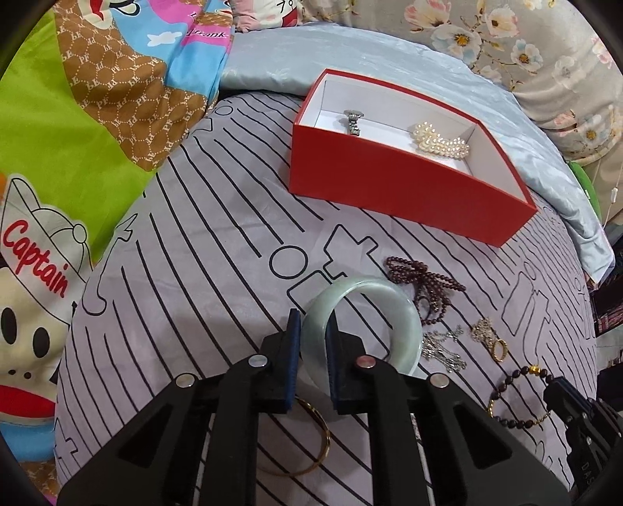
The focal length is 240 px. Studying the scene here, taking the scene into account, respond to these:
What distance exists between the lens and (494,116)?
1.252 ft

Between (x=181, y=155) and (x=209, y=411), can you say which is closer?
(x=209, y=411)

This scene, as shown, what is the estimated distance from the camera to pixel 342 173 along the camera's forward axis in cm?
16.8

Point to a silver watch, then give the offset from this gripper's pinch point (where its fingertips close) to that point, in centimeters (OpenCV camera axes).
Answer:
(353, 121), offset (5.1, -19.5, 12.9)

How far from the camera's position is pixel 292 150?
15.8cm

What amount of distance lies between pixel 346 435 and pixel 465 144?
1.181 feet

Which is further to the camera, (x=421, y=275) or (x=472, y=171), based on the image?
(x=472, y=171)

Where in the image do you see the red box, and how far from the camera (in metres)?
(409,191), 0.169 metres

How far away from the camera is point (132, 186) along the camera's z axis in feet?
0.694

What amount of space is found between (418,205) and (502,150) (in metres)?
0.162

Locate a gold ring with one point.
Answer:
(498, 346)

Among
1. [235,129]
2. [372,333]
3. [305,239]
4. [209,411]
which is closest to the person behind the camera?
[209,411]

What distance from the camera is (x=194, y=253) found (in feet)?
0.506

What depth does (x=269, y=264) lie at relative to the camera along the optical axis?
159 millimetres

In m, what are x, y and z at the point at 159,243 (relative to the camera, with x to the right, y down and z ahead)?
(-0.114, -0.007, 0.154)

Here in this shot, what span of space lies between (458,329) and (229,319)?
0.164m

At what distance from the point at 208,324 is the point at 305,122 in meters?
0.172

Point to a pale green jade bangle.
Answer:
[405, 311]

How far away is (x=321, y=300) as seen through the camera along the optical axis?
4.71 inches

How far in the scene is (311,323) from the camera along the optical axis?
0.376 ft

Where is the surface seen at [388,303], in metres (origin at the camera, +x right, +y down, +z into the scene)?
(0.049, 0.032, 0.145)
